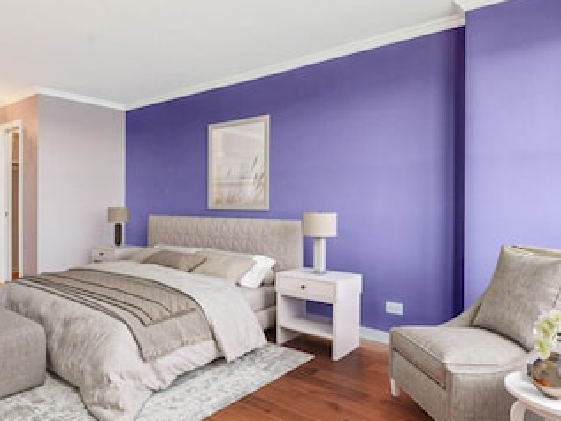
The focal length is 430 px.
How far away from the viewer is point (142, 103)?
581 centimetres

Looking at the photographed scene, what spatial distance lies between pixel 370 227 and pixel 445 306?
0.86 m

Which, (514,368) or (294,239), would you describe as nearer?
(514,368)

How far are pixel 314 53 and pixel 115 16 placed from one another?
1893 millimetres

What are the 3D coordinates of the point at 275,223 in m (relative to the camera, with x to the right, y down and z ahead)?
(-0.09, 0.12, 4.36)

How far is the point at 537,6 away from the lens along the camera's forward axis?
290 centimetres

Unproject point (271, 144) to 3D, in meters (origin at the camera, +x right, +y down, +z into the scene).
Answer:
(-0.13, -0.72, 4.51)

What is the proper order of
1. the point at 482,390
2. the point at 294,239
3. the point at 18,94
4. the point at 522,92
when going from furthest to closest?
the point at 18,94, the point at 294,239, the point at 522,92, the point at 482,390

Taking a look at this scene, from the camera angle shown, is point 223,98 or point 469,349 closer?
point 469,349

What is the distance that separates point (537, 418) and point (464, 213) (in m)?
1.47

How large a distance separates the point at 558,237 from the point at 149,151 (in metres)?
4.71

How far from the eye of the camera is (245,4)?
9.92ft

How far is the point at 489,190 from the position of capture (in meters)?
3.09

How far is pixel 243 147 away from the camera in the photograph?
471 centimetres

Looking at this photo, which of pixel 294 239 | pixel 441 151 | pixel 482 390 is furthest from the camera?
pixel 294 239

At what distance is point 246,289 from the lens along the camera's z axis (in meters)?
3.81

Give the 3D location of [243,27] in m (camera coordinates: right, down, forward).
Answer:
(-0.33, -1.54, 3.45)

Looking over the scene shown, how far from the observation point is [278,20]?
11.0 ft

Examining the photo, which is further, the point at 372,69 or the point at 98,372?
the point at 372,69

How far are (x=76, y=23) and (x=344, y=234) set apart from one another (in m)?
2.92

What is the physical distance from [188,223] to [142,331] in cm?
258

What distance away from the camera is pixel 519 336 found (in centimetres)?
241

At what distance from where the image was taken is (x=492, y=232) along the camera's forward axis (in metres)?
3.09
